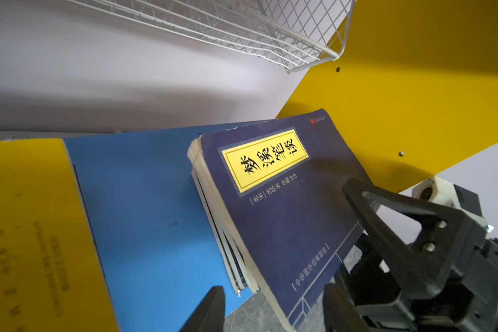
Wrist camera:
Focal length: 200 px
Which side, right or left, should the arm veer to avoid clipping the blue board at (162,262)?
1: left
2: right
2

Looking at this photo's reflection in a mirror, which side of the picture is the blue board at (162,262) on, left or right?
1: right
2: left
1

